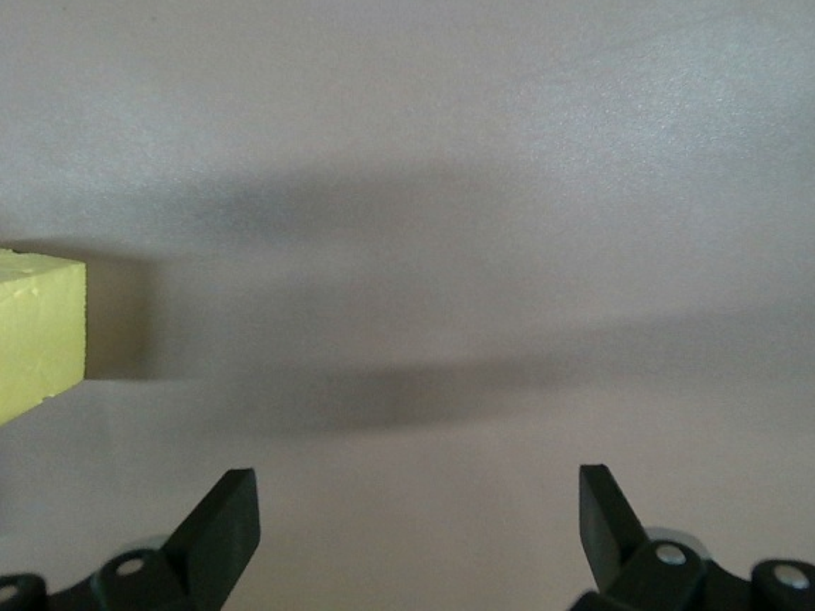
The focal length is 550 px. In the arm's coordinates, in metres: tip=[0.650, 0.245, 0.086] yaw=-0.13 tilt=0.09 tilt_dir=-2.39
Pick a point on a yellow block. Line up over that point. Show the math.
Yellow block: pixel (43, 289)
Going straight down, the gripper lands at: (442, 367)
Offset right in the image ≈ -0.165 m
Offset up in the image ≈ 0.042 m
Image right, in the arm's axes = (cos(yaw), sin(yaw)) = (cos(-0.13), sin(-0.13)) = (0.992, -0.130)
Image up, in the arm's axes = (-sin(yaw), cos(yaw)) = (0.130, 0.992)
Move = offset right × image right + offset up × image up = -0.165 × (0.992, -0.130) + 0.042 × (0.130, 0.992) = (-0.158, 0.063) m
Target = tip + move = (0.650, 0.245) + (-0.158, 0.063) = (0.492, 0.308) m
Distance to move = √((-0.158)² + 0.063²) = 0.170 m
Lined up before moving (within 0.02 m)? 0.170 ≥ 0.02, so no
